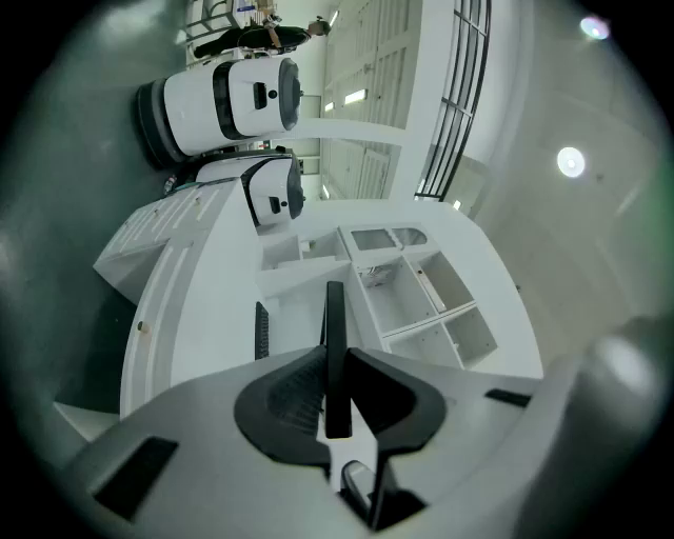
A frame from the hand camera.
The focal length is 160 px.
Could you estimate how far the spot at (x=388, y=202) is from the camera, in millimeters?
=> About 2179 millimeters.
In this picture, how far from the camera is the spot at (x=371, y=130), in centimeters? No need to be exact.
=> About 149 centimeters.
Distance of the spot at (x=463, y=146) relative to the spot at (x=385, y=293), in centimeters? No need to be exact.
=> About 319 centimeters.
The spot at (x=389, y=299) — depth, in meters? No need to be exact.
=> About 0.98 meters.
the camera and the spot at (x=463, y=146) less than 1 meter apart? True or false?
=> False.
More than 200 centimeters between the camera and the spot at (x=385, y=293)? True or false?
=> False.
